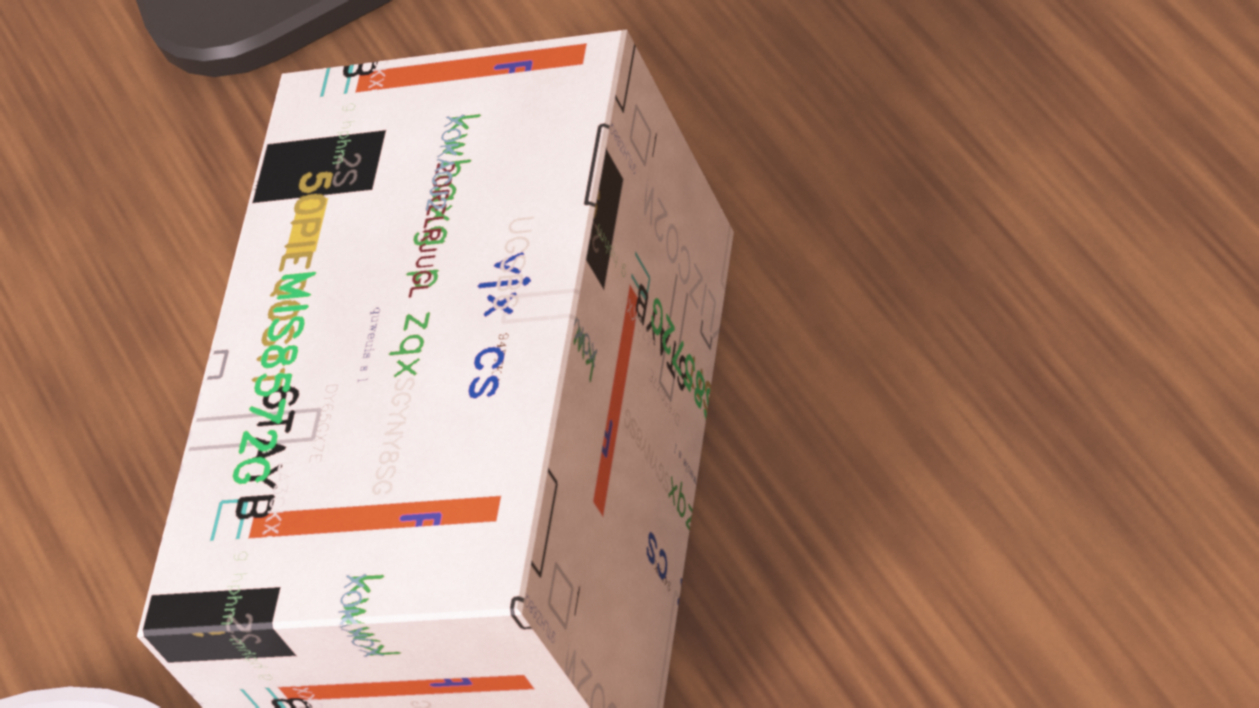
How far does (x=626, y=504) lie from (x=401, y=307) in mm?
55

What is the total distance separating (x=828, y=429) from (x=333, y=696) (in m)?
0.115

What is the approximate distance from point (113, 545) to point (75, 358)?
0.056 metres

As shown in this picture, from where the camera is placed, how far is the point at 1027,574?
0.578m

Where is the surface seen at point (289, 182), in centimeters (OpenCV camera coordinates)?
(-6.6, -3.3, 60.6)

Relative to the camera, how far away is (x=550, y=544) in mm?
543

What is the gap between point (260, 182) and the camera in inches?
23.97

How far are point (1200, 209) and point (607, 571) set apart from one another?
0.467 feet

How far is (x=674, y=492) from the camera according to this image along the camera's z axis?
0.603m

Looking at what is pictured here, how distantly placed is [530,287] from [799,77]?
0.405ft

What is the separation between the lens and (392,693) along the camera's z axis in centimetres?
55.9

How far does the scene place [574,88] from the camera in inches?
23.39

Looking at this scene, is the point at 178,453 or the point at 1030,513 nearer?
the point at 1030,513

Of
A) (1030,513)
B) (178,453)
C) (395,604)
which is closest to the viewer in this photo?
(395,604)

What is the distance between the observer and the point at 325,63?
723 millimetres

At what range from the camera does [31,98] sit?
75.2 centimetres

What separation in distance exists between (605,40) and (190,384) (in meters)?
0.139

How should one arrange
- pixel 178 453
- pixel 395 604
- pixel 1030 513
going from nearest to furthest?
pixel 395 604
pixel 1030 513
pixel 178 453

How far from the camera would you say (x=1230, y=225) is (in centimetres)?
60.7

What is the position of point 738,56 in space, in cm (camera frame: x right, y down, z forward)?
(2.4, -6.5, 67.9)

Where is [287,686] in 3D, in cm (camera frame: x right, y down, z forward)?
(-6.2, 6.0, 56.3)
